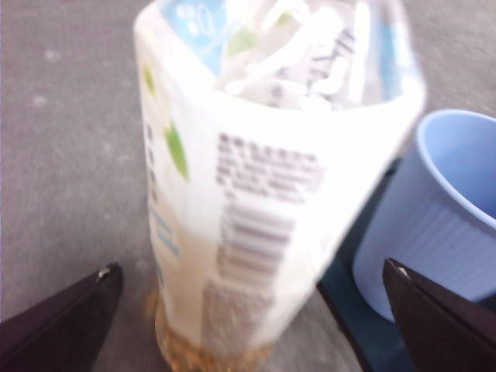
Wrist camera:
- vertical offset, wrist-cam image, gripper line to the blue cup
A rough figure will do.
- 3 mm up
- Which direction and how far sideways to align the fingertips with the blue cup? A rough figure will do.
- 75 mm right
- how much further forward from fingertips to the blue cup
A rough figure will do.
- 30 mm
